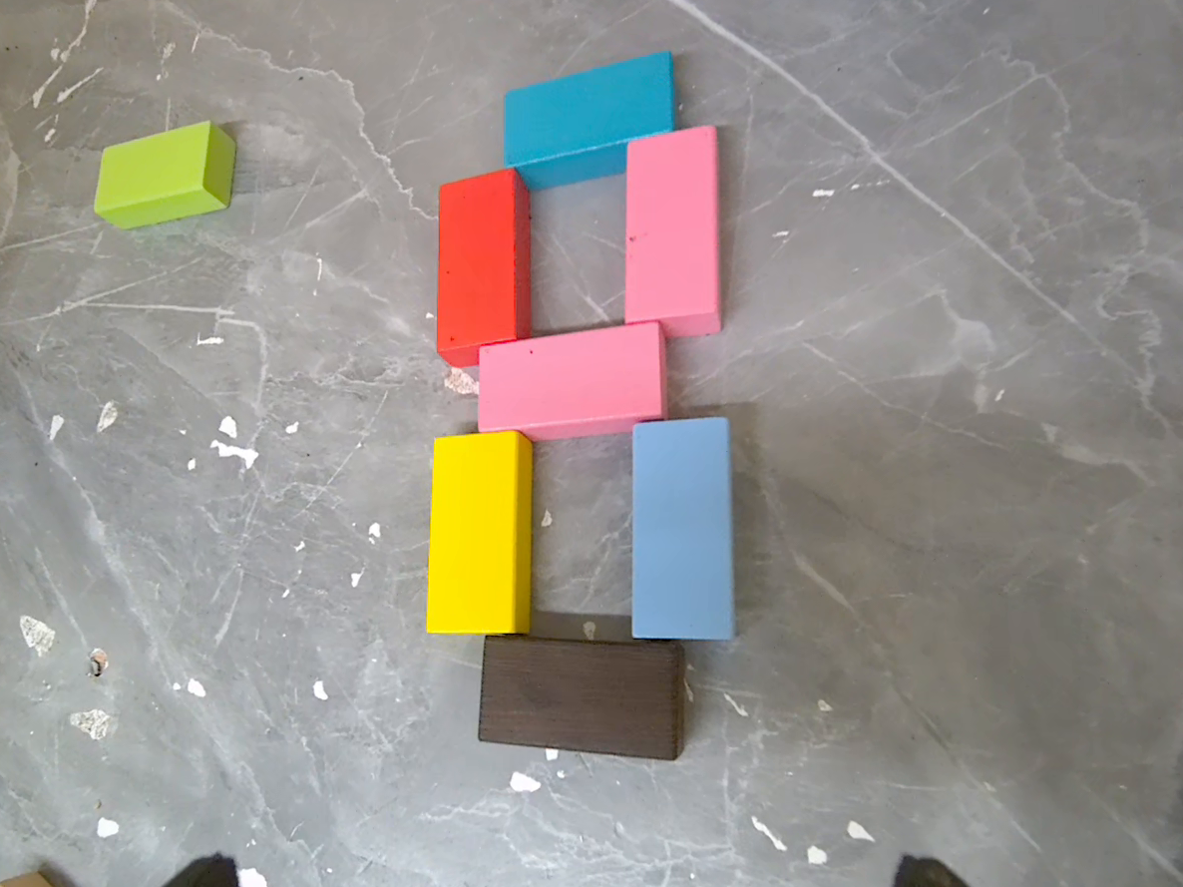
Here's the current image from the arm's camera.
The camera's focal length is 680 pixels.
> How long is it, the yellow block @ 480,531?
Best guess, 5.9 centimeters.
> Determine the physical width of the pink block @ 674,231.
It measures about 2.9 centimeters.
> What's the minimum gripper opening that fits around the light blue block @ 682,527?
I'd estimate 2.8 centimeters.
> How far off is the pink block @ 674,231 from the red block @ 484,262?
roughly 6.4 centimeters
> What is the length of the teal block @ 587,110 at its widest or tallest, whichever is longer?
Roughly 5.8 centimeters.
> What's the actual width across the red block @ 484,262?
That'd be about 3.2 centimeters.
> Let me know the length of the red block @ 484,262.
Best guess, 5.8 centimeters.
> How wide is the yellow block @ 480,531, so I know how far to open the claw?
About 3.3 centimeters across.
